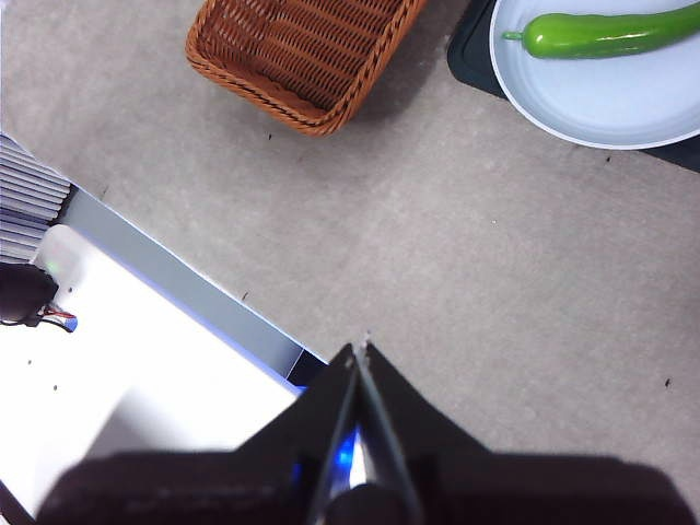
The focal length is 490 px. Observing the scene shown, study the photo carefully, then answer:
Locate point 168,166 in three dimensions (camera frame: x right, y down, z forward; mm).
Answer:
(-202, -101, 528)

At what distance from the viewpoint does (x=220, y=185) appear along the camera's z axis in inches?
19.71

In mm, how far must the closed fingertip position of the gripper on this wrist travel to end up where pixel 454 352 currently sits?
284

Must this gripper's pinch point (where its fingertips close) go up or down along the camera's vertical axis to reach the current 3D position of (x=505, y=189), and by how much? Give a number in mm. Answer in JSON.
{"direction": "up", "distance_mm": 87}

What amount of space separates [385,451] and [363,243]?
34.9 centimetres

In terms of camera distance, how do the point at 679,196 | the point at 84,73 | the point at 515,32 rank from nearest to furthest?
the point at 679,196 → the point at 515,32 → the point at 84,73

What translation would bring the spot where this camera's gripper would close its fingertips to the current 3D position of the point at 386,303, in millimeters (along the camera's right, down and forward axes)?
(23, 7, 297)

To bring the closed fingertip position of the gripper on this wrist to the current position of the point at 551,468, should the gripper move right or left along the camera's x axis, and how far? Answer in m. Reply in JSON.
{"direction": "right", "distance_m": 0.021}

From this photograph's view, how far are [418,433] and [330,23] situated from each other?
464 millimetres

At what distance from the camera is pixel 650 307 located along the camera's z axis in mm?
351

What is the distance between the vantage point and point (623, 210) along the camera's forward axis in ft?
1.20

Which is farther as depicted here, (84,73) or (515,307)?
(84,73)

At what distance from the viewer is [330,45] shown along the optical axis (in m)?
0.47

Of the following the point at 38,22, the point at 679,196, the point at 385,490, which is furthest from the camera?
the point at 38,22

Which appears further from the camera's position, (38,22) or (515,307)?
(38,22)

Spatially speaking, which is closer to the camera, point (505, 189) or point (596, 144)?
point (596, 144)

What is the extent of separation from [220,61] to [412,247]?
25.1 cm

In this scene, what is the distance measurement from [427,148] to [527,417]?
233 mm

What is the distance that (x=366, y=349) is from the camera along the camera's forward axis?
0.13 metres

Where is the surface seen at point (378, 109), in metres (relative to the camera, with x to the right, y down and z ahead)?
(0.018, -0.138, 0.451)

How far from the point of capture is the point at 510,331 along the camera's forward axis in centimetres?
38.1

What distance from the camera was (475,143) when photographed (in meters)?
0.41

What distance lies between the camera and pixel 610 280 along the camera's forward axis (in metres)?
0.36

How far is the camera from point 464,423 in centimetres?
38.2

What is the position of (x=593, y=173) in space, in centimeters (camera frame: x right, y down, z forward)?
(17.9, -6.7, 37.9)

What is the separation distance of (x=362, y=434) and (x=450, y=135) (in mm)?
350

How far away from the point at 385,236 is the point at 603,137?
0.18 metres
